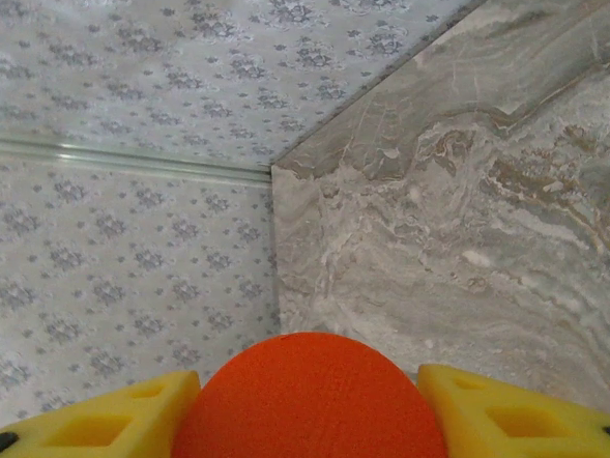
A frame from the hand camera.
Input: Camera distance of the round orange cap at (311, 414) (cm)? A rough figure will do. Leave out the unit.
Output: 8
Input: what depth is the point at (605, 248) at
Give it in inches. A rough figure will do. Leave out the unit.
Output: 12
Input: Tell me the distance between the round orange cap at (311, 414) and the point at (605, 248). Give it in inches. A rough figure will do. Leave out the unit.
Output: 13
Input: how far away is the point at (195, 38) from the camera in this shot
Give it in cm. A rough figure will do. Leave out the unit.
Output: 46
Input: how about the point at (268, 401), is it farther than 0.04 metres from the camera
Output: Yes.
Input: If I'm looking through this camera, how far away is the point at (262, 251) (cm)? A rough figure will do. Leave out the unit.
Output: 84
